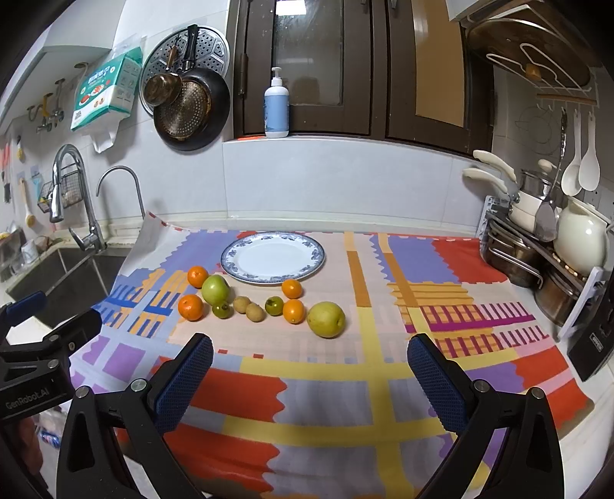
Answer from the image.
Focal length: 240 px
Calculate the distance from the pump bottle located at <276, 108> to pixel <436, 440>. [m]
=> 0.647
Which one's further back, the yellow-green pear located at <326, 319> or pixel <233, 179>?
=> pixel <233, 179>
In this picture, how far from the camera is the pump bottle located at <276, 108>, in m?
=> 0.453
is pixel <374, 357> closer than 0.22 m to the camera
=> no
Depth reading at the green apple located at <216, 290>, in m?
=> 0.335
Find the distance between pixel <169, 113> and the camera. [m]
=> 0.406
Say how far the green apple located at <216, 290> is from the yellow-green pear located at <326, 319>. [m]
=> 0.171
